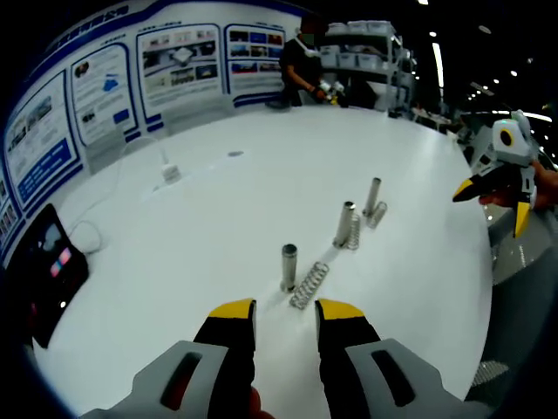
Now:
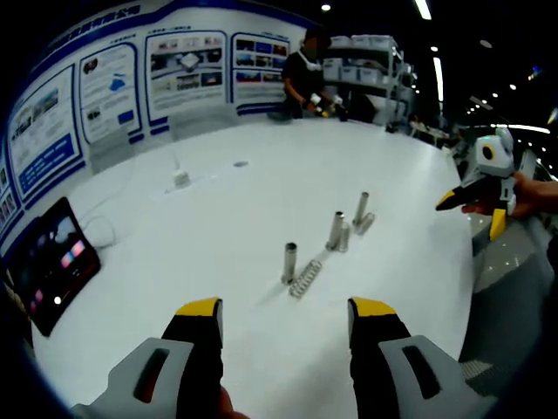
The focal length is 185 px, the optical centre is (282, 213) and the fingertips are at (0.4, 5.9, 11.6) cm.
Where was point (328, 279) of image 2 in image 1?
[336, 283]
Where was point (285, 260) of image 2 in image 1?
[283, 265]
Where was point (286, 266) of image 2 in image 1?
[285, 272]
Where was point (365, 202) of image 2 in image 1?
[377, 190]
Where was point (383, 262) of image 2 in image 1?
[399, 259]
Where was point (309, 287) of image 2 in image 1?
[315, 295]
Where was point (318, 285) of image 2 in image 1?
[325, 291]
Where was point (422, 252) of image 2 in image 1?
[439, 247]
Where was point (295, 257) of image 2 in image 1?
[295, 261]
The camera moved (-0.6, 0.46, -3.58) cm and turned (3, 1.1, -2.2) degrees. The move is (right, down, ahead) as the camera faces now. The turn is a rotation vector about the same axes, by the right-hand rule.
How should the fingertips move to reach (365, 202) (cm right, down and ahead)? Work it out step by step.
In image 1: (377, 190)
Lens distortion: small
With the camera's turn undone = (377, 190) rotated by (-3, -1.1, 2.2) degrees = (373, 203)
Disparity in x = 373 - 365 = 8 px, too small to triangulate
Depth by eye: about 26.4 cm
Right of the camera: about 12.9 cm
Down from the camera: about -1.7 cm
From the fingertips = (right, down, depth) - fingertips = (12.9, -1.7, 26.4) - (0.4, 5.9, 11.6) = (12.5, -7.6, 14.8) cm
Between the fingers? no
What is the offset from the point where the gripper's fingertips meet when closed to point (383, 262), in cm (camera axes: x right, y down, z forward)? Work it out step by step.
In image 1: (399, 259)
Lens distortion: too large to triangulate
Depth by eye: about 22.4 cm
Right of the camera: about 14.1 cm
Down from the camera: about 6.7 cm
From the fingertips = (right, down, depth) - fingertips = (14.1, 6.7, 22.4) - (0.4, 5.9, 11.6) = (13.7, 0.8, 10.8) cm
Between the fingers? no
